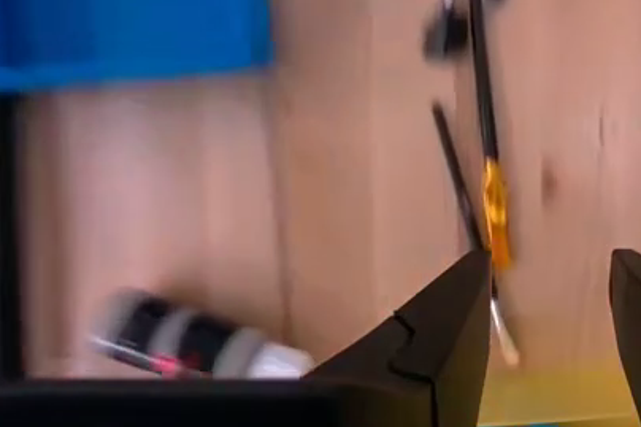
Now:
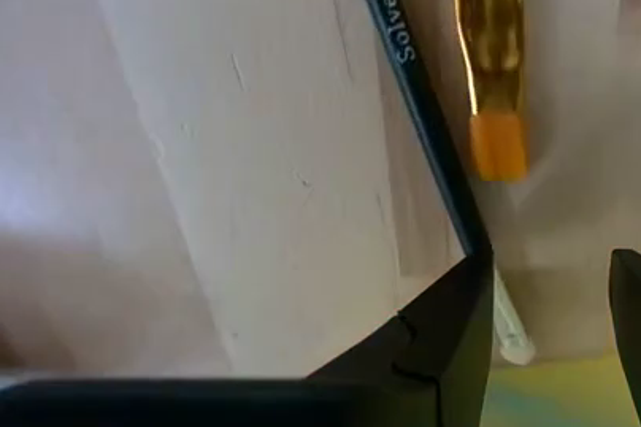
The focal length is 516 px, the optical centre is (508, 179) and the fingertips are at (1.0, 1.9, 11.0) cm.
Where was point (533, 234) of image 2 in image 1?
[518, 297]
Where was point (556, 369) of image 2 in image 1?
[538, 373]
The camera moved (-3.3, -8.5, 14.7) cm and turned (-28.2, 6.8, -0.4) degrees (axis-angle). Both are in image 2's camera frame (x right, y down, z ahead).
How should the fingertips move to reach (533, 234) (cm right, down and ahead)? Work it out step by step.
Match in image 1: (518, 297)
Lens distortion: small
Corrected for the turn = (518, 297) rotated by (28.2, -6.8, 0.4) degrees = (455, 37)
Disparity in y = 37 - 234 = -197 px
Pixels from centre = 37 - 179 = -142 px
Depth = (focal length * move down - pixels from centre * move ahead) / disparity = (516 * (-8.5) - (-142) * 14.7) / (-197) = (-4386 - (-2087.4)) / (-197) = -2298.6 / (-197) = 11.7 cm
Right of the camera = (x - centre x) * depth / focal length = (533 - 508) * 11.7 / 516 = 0.6 cm
Down from the camera = (y - centre y) * depth / focal length = (234 - 179) * 11.7 / 516 = 1.2 cm
From the fingertips = (right, down, depth) - fingertips = (0.6, 1.2, 11.7) - (1.0, 1.9, 11.0) = (-0.4, -0.7, 0.7) cm
Between the fingers? maybe
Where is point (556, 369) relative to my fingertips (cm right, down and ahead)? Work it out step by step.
Match in image 1: (538, 373)
Lens distortion: small
Corrected for the turn = (538, 373) rotated by (28.2, -6.8, 0.4) degrees = (475, 110)
Disparity in y = 110 - 369 = -259 px
Pixels from centre = 110 - 179 = -69 px
Depth = (focal length * move down - pixels from centre * move ahead) / disparity = (516 * (-8.5) - (-69) * 14.7) / (-259) = (-4386 - (-1014.3)) / (-259) = -3371.7 / (-259) = 13.0 cm
Right of the camera = (x - centre x) * depth / focal length = (556 - 508) * 13.0 / 516 = 1.2 cm
Down from the camera = (y - centre y) * depth / focal length = (369 - 179) * 13.0 / 516 = 4.8 cm
From the fingertips = (right, down, depth) - fingertips = (1.2, 4.8, 13.0) - (1.0, 1.9, 11.0) = (0.2, 2.9, 2.0) cm
Between the fingers? no
